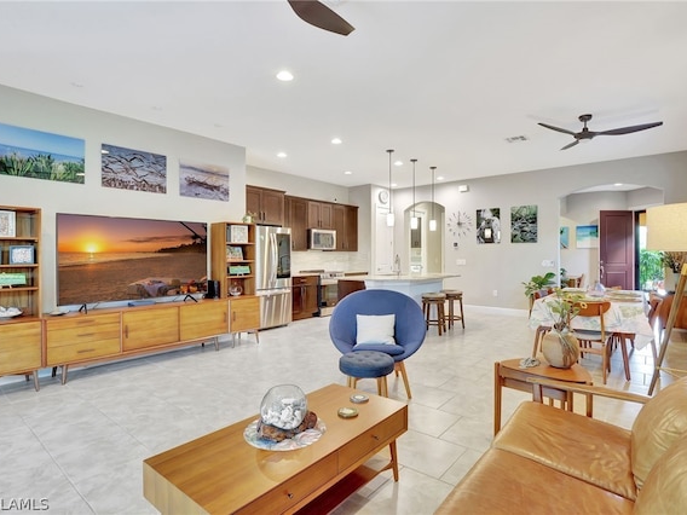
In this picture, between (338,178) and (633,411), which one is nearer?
(633,411)

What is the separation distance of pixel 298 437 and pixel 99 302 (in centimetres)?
367

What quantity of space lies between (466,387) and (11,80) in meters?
5.26

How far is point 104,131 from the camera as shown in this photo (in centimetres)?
449

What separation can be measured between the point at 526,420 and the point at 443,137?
4.32 m

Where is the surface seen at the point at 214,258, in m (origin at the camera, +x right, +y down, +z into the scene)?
(-1.85, 0.01, 5.50)

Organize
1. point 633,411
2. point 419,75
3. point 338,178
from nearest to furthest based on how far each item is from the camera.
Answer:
point 633,411 → point 419,75 → point 338,178

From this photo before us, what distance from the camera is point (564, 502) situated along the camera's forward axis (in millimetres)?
1309

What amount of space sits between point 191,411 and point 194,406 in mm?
102

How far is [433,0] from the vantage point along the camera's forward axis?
251 cm

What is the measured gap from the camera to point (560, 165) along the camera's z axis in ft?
23.3

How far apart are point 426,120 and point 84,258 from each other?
4.28 metres

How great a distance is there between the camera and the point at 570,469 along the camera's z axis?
1504 mm

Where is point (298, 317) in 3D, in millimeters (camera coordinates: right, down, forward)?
(-868, 1148, 7304)

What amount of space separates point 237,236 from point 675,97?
5490mm

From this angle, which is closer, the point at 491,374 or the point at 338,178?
the point at 491,374

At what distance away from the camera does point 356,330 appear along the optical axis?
3620 millimetres

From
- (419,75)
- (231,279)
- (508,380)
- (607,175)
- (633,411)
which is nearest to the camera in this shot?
(508,380)

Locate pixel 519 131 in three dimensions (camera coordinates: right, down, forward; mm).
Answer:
(2378, -1708, 5091)

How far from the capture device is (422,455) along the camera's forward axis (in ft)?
7.80

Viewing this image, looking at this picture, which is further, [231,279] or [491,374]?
[231,279]

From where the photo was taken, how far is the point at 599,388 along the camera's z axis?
6.35 feet

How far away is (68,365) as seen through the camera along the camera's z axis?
12.7 feet
